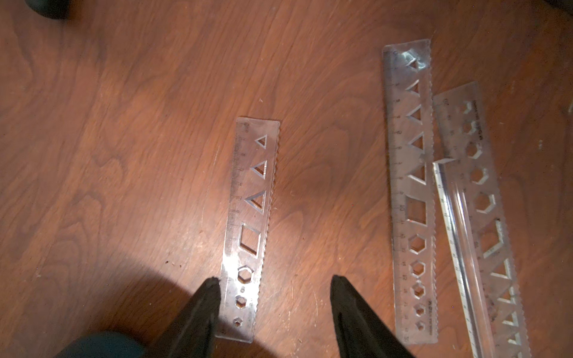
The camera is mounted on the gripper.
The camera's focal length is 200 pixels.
Estimate depth: point (179, 346). Give it in metres.
About 0.060 m.
distance camera the short ruler at (250, 228)
Give it in metres.
About 0.150 m.
What is the Euclidean distance between point (165, 241) and the short ruler at (250, 228), in metres?
About 0.065 m.
Now find how far point (237, 280) is from point (363, 222). Give it in metres.
About 0.105 m.
At what distance from the camera does point (165, 241) appear, in metres?
About 0.151 m.
Can you tell how far point (372, 32) is from the camera, in metres?
About 0.135 m.
